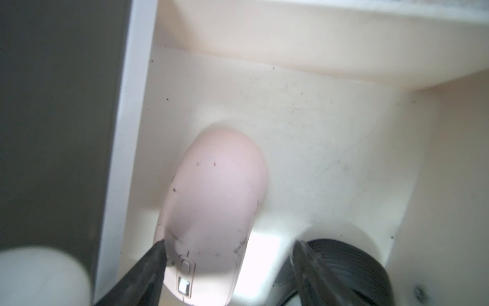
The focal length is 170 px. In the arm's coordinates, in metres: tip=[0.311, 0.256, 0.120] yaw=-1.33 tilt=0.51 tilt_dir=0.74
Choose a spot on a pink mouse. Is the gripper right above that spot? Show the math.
Pink mouse: at (219, 182)
Spot straight below the gripper: (235, 251)
Gap right in the picture: about -0.009 m
Gap up in the picture: about 0.036 m
Picture right, in the arm's axes = (cos(yaw), sin(yaw)) = (cos(-1.33), sin(-1.33)) = (0.238, -0.971)
Picture up, in the arm's axes = (-sin(yaw), cos(yaw)) = (0.971, 0.238)
Move = gap right * picture right + gap up * picture up = -0.009 * (0.238, -0.971) + 0.036 * (0.971, 0.238) = (0.033, 0.017) m
Goal = tip + move = (0.311, 0.256) + (0.033, 0.017) = (0.344, 0.273) m
Distance to move = sqrt(0.033^2 + 0.017^2) = 0.037 m
Lined up (within 0.02 m)? 0.037 >= 0.02, so no
